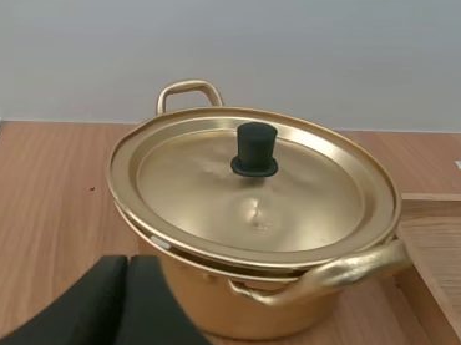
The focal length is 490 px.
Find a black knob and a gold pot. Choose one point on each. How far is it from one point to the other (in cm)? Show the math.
Black knob: pixel (254, 162), depth ≈ 27.5 cm
Gold pot: pixel (268, 213), depth ≈ 25.5 cm
Difference in the image plane ≈ 2.7 cm
Depth difference = 27.5 - 25.5 = 2.0 cm
Straight-line distance = sqrt(difference in the image plane^2 + depth difference^2) = sqrt(2.7^2 + 2.0^2) = 3.4 cm
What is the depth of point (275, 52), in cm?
46.2
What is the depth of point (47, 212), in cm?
36.5
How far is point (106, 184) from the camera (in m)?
0.400
